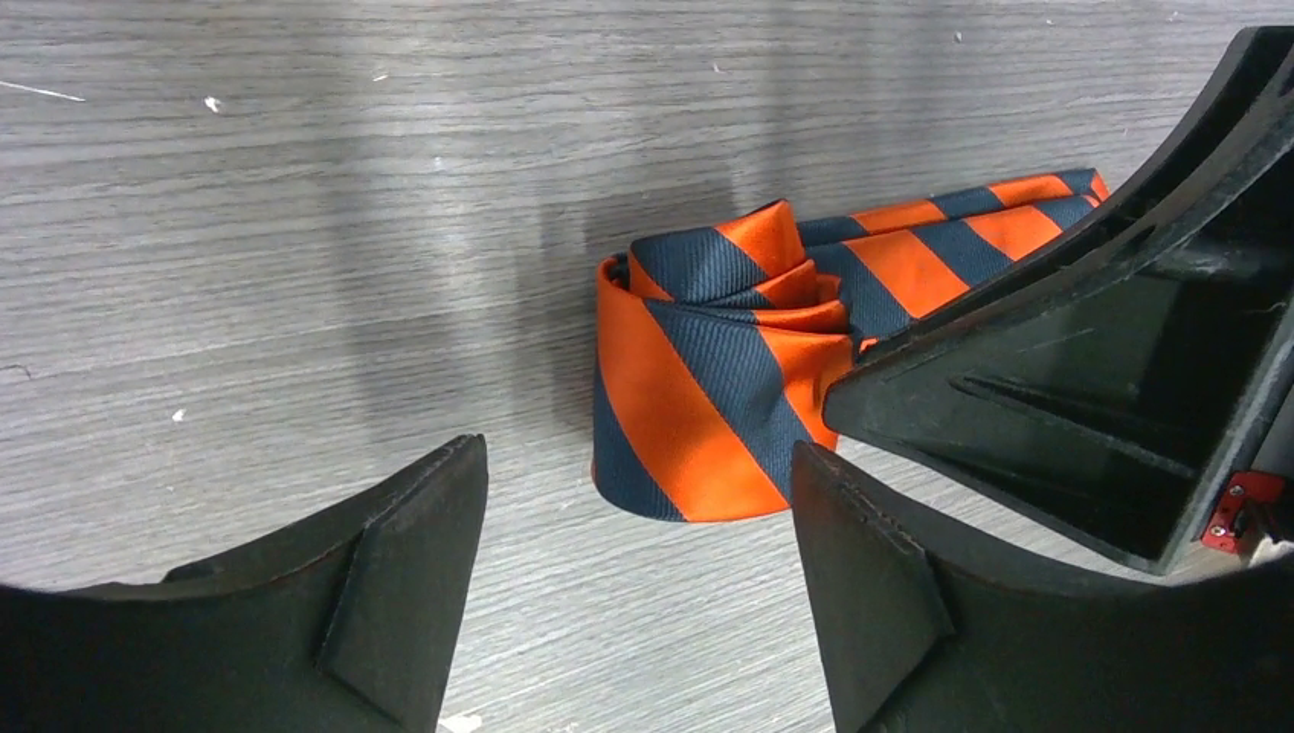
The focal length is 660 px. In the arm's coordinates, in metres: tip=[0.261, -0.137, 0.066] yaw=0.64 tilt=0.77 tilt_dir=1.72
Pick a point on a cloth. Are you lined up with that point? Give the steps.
Cloth: pixel (748, 304)
Spot straight below the gripper: (602, 425)
Gap right in the picture ~ 0.033 m
Gap up in the picture ~ 0.031 m
Picture right, in the arm's axes = (cos(yaw), sin(yaw)) = (cos(0.64), sin(0.64)) = (0.802, 0.597)
Picture up, in the arm's axes = (-sin(yaw), cos(yaw)) = (-0.597, 0.802)
Move = gap right * picture right + gap up * picture up = 0.033 * (0.802, 0.597) + 0.031 * (-0.597, 0.802) = (0.008, 0.045) m
Target = tip + move = (0.261, -0.137) + (0.008, 0.045) = (0.269, -0.092) m
Length of the move = sqrt(0.008**2 + 0.045**2) = 0.046 m
Lined up (within 0.02 m)? 0.046 >= 0.02, so no
